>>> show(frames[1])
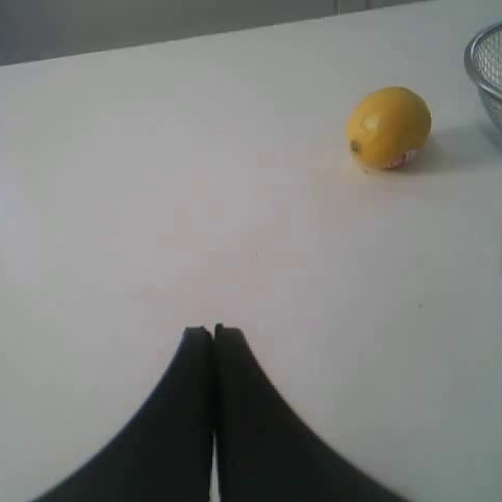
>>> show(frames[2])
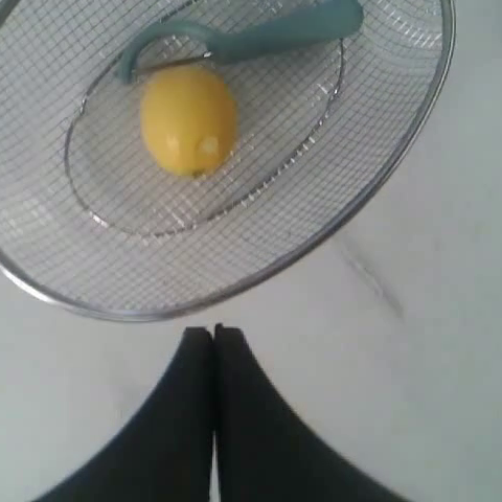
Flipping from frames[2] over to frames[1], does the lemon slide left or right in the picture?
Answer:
Right
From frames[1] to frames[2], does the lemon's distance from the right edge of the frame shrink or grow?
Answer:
Grow
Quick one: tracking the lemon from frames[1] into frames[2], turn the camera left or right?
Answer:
Left
